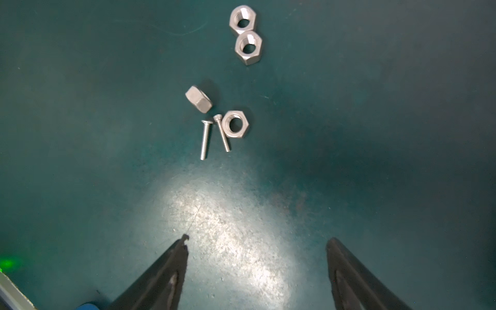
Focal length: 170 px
From the wrist cam's point of view, where is the nut located at (197, 97) relative to the gripper's aim, horizontally and vertically? Measure in centimeters. Roughly is fine.
Answer:
Left by 5 cm, up by 6 cm
After a 20 cm push forward along its pointing axis, is the end effector still shy of the thin screw located at (217, 117)?
Answer:
Nope
Whether the thin screw located at (217, 117) is to the gripper's right.
Answer:
Nope
What depth does the camera see the nut located at (197, 97) at? Measure in centimeters. Roughly is fine.
Answer:
~15 cm
